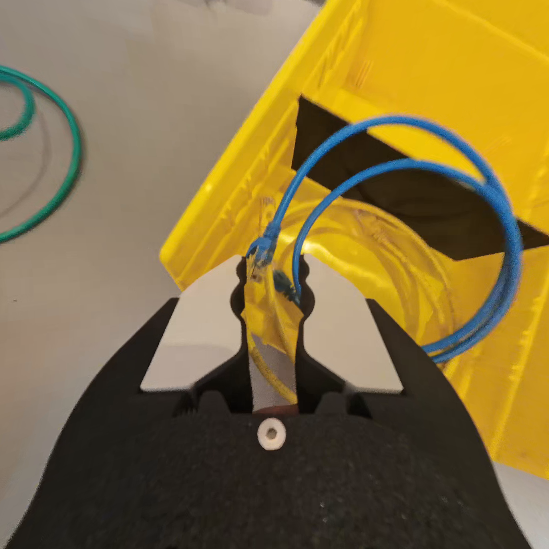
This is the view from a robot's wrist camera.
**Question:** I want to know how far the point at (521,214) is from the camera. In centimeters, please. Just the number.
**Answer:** 18.8

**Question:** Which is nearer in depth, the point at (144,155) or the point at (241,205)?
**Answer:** point at (241,205)

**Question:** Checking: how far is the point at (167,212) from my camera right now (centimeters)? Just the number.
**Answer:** 21.6

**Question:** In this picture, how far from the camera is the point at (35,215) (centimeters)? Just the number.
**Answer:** 19.9

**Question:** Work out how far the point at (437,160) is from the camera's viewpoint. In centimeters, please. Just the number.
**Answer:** 24.5

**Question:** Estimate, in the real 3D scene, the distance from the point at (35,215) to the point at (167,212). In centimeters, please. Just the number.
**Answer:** 10.9

